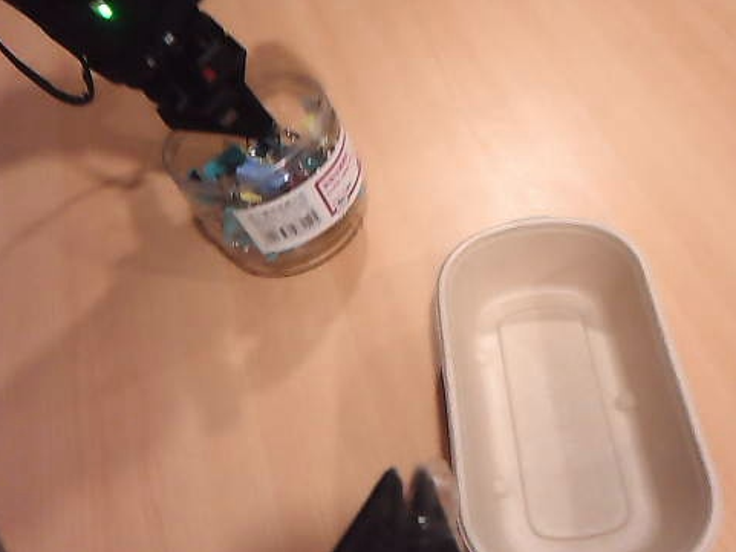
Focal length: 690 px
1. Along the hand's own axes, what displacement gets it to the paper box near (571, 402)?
6.3 centimeters right, then 20.5 centimeters down, then 21.0 centimeters forward.
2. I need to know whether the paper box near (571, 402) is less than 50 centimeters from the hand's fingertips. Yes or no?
Yes.
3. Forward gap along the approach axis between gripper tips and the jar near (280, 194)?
27.0 centimeters.
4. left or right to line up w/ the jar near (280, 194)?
Left.
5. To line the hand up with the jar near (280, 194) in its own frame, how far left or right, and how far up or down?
9.8 centimeters left, then 11.0 centimeters down.
